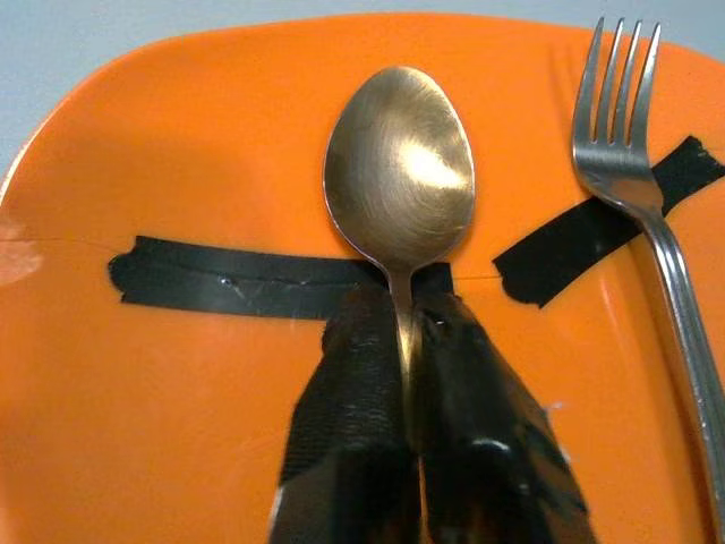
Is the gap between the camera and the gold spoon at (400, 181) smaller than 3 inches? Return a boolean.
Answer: false
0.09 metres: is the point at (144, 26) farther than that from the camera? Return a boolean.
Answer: true
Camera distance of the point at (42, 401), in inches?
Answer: around 3.6 inches
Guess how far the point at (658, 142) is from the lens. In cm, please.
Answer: around 14.0 centimetres
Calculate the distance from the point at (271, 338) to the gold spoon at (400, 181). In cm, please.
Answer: around 4.8 centimetres
